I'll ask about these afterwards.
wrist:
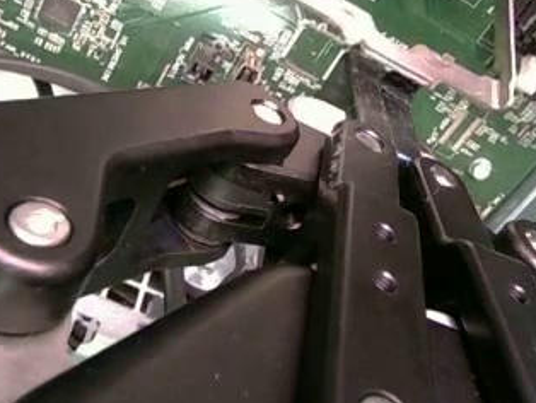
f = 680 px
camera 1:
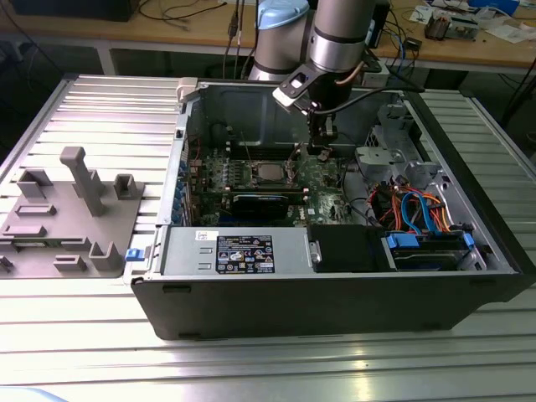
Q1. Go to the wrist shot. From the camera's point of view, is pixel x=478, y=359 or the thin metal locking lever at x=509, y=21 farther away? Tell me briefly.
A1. The thin metal locking lever at x=509, y=21, by depth.

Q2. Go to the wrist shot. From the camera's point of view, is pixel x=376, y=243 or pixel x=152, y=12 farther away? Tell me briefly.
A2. Pixel x=152, y=12 is farther.

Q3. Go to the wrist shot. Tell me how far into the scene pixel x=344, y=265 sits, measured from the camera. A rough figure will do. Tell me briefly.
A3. It's 3 inches away.

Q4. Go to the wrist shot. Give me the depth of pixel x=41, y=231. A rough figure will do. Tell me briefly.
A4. It's 3 inches away.

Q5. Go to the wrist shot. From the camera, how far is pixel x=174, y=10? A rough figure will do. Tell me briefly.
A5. I'd estimate 8 inches.

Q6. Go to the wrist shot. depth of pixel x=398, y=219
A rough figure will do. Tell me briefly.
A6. Looks like 4 inches.

